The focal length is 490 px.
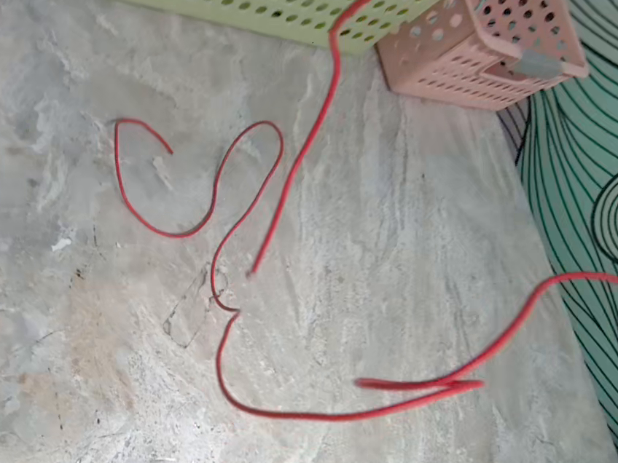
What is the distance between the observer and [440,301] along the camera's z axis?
0.449 metres

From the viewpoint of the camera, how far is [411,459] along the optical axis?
36.1 cm

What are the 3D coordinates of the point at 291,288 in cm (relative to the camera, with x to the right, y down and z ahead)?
(-1.3, 3.7, 33.3)

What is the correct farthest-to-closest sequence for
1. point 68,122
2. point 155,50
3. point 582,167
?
point 582,167
point 155,50
point 68,122

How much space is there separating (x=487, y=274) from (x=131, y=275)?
0.366 meters

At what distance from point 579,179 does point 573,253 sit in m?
0.079

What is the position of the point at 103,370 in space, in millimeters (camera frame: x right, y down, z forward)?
(-101, 64, 222)

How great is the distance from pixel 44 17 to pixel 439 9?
31.4 centimetres

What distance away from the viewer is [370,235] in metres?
0.411

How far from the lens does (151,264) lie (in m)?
0.263

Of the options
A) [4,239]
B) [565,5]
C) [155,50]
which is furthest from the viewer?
[565,5]

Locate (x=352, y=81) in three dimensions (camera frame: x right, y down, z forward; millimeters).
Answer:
(30, -116, 464)

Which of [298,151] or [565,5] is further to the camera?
[565,5]

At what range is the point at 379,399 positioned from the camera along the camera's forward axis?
0.357 metres

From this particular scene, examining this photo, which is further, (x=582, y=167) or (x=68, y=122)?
(x=582, y=167)

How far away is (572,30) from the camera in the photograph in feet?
1.964

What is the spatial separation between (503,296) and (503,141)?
0.185m

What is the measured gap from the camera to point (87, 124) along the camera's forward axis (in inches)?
10.36

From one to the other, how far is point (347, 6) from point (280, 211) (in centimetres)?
15.4

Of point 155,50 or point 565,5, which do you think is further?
point 565,5

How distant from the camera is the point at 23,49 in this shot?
250 millimetres

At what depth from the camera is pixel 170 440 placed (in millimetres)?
235

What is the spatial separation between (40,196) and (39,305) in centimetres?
5.4
